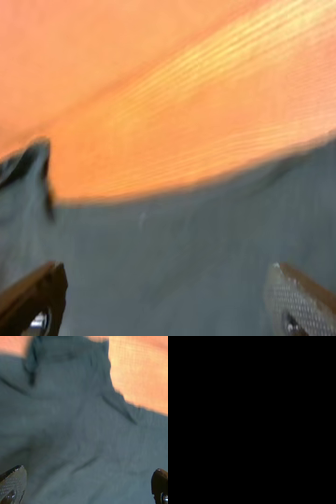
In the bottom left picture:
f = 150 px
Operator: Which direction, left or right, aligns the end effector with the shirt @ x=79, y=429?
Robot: left
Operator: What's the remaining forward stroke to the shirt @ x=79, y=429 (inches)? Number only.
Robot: 6.9
